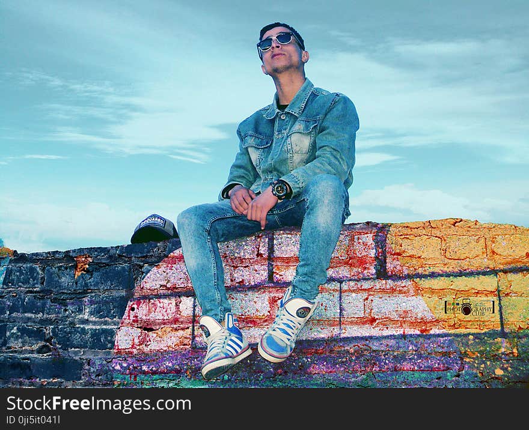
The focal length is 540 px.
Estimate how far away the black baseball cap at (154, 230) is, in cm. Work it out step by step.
Endpoints: (130, 238), (178, 234)
True size ≈ 30.7 cm
Size in the image = √((178 − 130)² + (238 − 234)²) = 48 px
Distance = focal length × true size ÷ size in the image = 540 × 30.7 ÷ 48 = 345.4 cm
